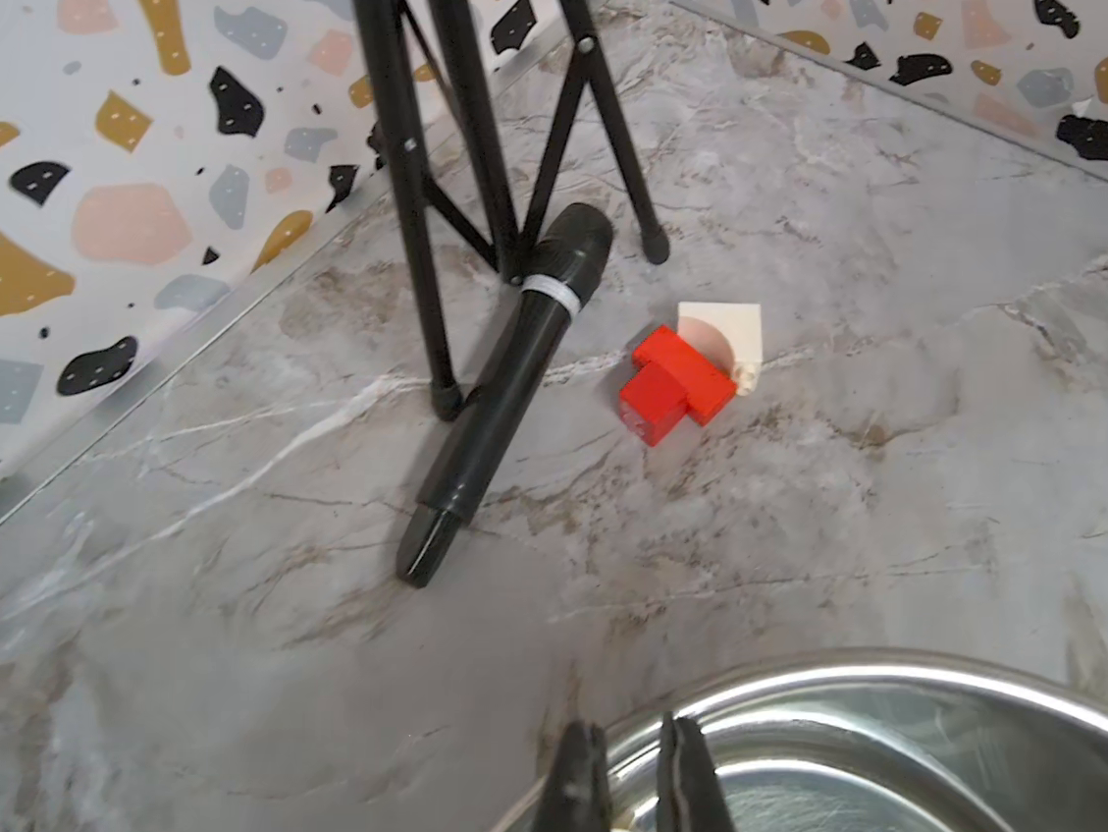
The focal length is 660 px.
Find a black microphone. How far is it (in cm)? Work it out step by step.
Position in the image: (565, 265)
Opposite edges: (399, 576), (596, 209)
Size in the image = √((596 - 399)² + (576 - 209)²) = 417 px
Actual size ≈ 22.6 cm
Depth = focal length · actual size / size in the image = 660 · 22.6 / 417 = 35.8 cm
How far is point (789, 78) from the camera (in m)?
0.531
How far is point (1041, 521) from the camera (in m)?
0.354
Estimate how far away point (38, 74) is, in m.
0.327
